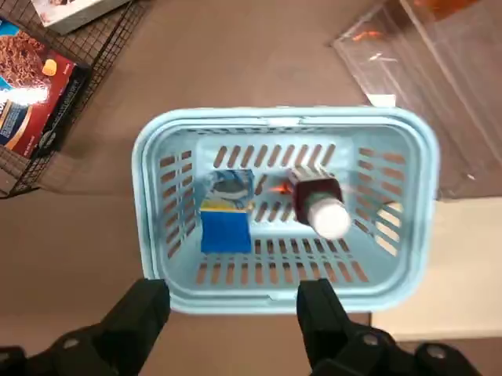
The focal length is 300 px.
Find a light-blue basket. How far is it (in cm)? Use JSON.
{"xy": [380, 152], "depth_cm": 39.7}
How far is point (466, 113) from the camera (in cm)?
47.5
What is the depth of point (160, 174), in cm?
34.8
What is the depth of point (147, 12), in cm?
44.6
